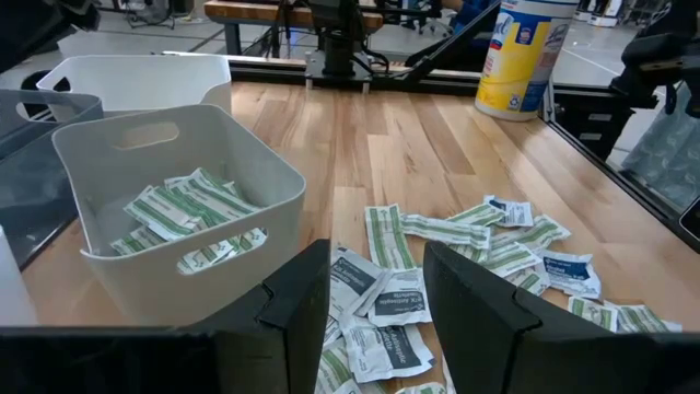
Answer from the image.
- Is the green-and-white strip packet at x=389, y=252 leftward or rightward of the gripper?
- Right.
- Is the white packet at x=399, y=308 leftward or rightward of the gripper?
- Right.
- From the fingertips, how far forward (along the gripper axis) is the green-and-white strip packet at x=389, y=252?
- 18.7 centimetres.
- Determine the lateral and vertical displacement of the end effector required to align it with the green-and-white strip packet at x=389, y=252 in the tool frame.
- Right by 2.2 centimetres, down by 9.7 centimetres.
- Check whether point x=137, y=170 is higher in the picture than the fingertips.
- Yes.
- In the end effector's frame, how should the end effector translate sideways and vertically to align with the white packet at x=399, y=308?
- Right by 2.4 centimetres, down by 11.0 centimetres.
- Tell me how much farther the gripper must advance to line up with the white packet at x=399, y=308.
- 12.4 centimetres.
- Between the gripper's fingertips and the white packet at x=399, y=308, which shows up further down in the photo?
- The white packet at x=399, y=308.
